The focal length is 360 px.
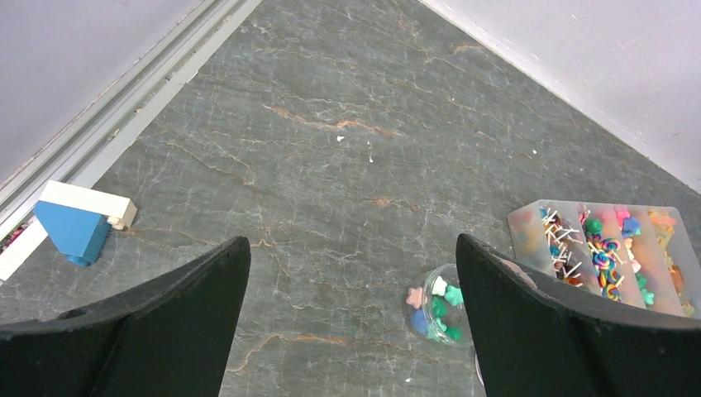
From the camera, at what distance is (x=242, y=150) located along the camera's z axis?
402mm

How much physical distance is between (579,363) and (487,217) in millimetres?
442

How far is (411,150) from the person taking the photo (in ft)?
1.580

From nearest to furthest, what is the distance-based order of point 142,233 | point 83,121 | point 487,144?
point 142,233 < point 83,121 < point 487,144

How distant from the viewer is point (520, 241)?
47.5cm

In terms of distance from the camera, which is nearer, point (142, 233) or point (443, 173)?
point (142, 233)

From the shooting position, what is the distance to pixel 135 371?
72mm

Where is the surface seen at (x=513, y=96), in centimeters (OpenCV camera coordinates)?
(26.4, -17.3, 59.5)

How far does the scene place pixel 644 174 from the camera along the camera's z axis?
647 mm

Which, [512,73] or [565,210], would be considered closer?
[565,210]

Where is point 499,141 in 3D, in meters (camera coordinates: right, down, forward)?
(0.220, -0.090, 0.546)

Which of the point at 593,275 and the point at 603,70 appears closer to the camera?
the point at 593,275

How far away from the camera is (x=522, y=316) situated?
0.297 ft

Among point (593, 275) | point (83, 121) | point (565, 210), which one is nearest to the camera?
point (83, 121)

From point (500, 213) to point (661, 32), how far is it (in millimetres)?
369

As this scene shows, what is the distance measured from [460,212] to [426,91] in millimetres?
189

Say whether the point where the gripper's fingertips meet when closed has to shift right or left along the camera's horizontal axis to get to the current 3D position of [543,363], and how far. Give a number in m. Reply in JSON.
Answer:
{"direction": "right", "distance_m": 0.045}

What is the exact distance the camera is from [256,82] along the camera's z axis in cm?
43.8

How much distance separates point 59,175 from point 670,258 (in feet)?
2.648

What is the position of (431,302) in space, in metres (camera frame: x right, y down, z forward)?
(0.083, 0.113, 0.392)

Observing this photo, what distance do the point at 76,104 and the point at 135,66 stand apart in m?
0.076

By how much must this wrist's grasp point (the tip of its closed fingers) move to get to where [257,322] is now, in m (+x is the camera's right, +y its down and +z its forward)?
(-0.094, 0.102, 0.198)

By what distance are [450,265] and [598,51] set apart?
47.1 cm

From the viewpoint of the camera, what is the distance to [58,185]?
303mm

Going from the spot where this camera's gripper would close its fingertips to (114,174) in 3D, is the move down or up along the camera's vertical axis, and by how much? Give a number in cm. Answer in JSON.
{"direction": "up", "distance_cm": 4.3}

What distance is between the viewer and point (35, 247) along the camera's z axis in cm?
30.8

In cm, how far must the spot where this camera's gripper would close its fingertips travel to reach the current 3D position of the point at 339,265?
25.2
